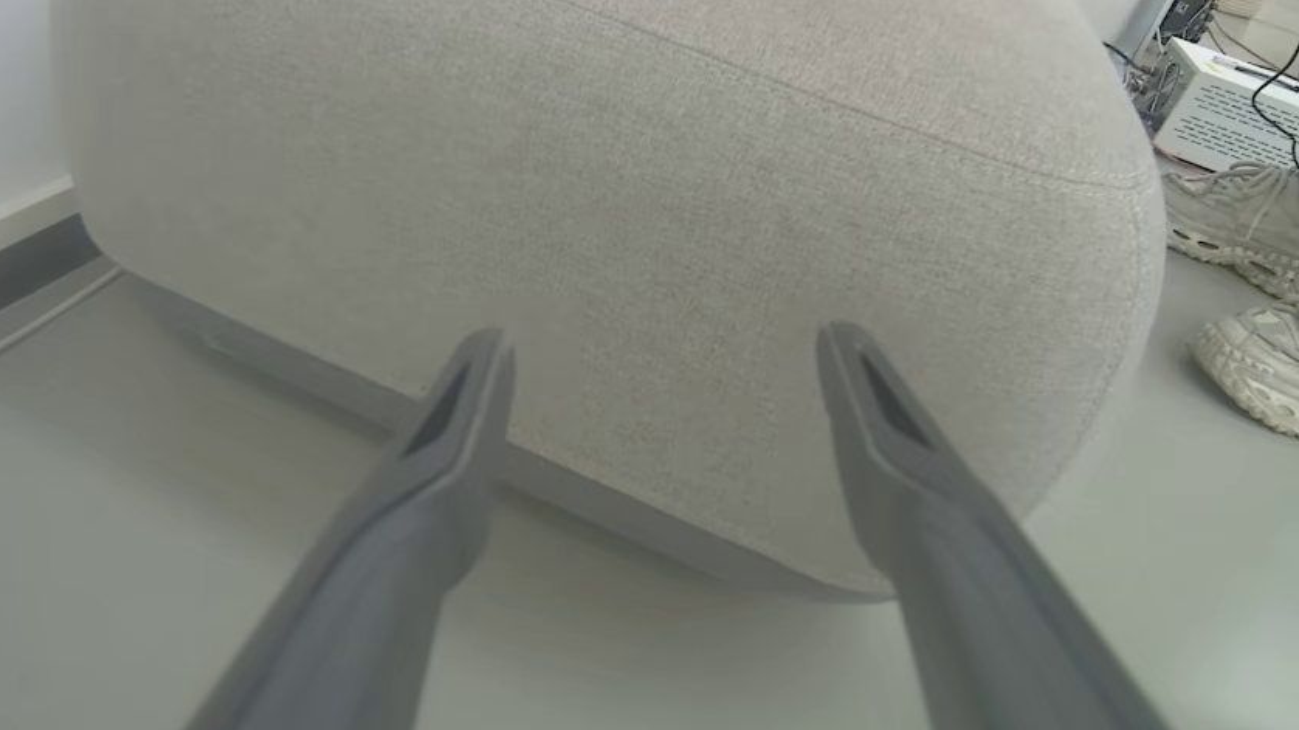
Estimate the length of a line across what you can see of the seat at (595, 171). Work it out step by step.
Actual span: about 52.9 cm
Edge pixels: (51, 12), (1147, 332)
Span in the image = sqrt((1147 - 51)^2 + (332 - 12)^2) = 1142 px
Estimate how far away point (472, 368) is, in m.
0.093
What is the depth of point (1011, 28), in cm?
34.1
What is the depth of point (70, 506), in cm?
42.9
